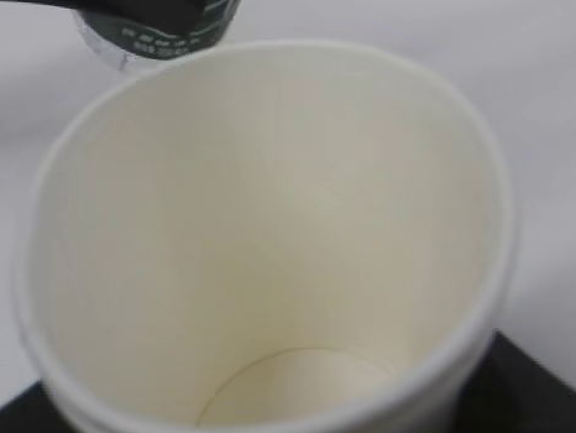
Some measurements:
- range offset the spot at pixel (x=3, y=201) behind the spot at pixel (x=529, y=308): 101 mm
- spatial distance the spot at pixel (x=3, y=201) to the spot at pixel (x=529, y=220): 254 mm
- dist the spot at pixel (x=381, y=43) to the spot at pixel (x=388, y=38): 7 mm
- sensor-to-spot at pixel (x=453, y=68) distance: 344 mm
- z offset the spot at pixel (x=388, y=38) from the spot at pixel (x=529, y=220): 138 mm
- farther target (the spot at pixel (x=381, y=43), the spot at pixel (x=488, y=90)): the spot at pixel (x=381, y=43)
